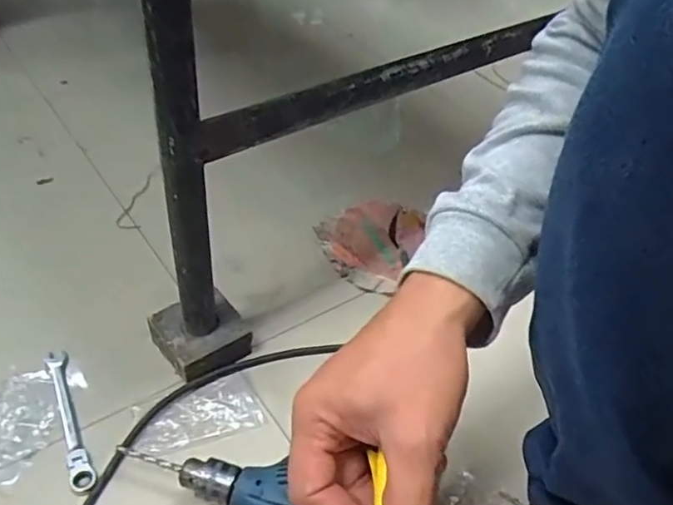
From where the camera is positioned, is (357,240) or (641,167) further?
(357,240)

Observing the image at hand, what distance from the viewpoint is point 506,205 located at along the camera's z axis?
0.311 metres

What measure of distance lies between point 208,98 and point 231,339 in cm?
92.2

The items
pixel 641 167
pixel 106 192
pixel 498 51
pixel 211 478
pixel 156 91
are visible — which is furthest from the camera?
pixel 106 192

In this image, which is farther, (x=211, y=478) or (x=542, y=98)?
(x=211, y=478)

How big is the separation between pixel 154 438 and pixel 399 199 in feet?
1.693

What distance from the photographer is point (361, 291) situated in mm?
700

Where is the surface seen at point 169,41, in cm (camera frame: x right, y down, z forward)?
(-10.9, -13.7, 38.9)

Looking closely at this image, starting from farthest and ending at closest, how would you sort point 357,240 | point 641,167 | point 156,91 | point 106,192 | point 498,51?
point 106,192, point 357,240, point 498,51, point 156,91, point 641,167

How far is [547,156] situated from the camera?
32.6 centimetres

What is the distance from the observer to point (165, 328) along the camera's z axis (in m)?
0.587

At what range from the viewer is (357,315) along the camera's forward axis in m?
0.671

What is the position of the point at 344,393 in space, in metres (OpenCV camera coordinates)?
(0.004, 0.066, 0.276)

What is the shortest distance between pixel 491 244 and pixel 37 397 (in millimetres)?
461

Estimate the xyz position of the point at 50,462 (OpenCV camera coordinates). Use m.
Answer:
(-0.245, 0.179, 0.510)

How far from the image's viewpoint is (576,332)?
0.842ft

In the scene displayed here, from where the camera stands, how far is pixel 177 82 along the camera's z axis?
418 millimetres

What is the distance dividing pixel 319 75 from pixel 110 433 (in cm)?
123.0

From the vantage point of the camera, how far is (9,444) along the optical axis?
0.521 m

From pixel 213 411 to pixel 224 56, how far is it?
90.3cm

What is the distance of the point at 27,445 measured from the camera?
1.719 feet

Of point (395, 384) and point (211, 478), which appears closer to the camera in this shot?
point (395, 384)

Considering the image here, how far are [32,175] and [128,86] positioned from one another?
27.7 cm
